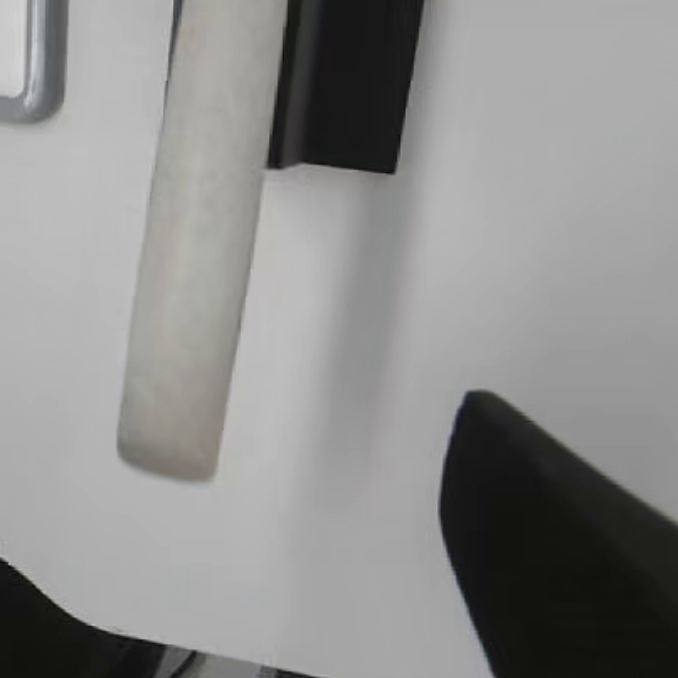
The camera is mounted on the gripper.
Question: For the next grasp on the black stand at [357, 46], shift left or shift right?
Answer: right

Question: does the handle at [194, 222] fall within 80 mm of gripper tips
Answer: yes

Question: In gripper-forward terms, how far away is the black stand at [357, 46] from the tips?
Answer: 16.3 cm

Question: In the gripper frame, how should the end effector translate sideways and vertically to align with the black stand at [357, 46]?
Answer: 4.6 cm right and 3.7 cm up

